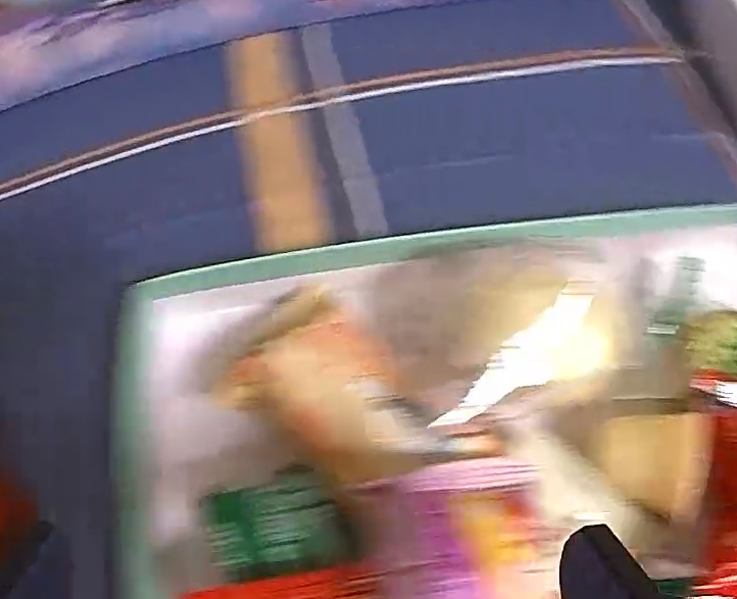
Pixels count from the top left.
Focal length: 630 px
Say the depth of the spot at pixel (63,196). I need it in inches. about 11.4 in
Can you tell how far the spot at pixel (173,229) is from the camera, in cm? about 27.7 cm
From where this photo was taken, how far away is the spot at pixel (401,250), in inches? about 9.4 in
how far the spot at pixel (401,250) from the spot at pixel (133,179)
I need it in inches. about 5.7 in
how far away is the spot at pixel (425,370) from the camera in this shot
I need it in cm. about 21.0 cm
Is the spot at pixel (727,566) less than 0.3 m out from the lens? yes
